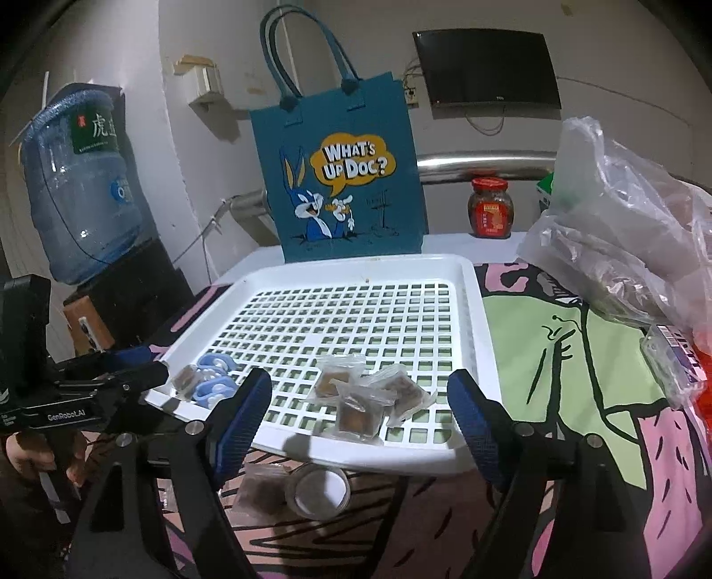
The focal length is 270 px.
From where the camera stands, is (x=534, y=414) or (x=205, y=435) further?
(x=534, y=414)

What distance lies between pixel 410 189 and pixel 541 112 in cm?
143.0

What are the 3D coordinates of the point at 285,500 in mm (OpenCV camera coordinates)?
(-47, 130, 137)

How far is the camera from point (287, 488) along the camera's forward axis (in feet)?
0.463

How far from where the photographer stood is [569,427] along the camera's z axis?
132mm

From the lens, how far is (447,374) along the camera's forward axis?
19.7 centimetres

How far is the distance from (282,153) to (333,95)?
0.134 metres

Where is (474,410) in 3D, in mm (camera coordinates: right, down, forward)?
(42, 40, 86)

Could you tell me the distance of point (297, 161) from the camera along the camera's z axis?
0.418m

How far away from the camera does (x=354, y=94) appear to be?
33.9cm

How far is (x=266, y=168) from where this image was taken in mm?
422

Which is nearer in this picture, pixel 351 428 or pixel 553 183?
pixel 351 428

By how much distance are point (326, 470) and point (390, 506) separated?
49mm

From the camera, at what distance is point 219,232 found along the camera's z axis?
0.550 meters

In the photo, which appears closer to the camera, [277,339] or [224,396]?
[224,396]

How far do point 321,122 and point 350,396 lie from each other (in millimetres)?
415

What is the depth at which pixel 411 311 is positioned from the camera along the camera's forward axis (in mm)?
277

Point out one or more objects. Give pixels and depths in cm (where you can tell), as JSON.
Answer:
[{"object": "round lid", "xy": [319, 490], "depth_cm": 14.3}, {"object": "red jar", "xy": [488, 208], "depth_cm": 40.0}, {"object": "loose packet", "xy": [257, 490], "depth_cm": 13.4}, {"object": "clear plastic bag", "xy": [621, 249]}, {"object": "water bottle", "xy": [85, 192]}]
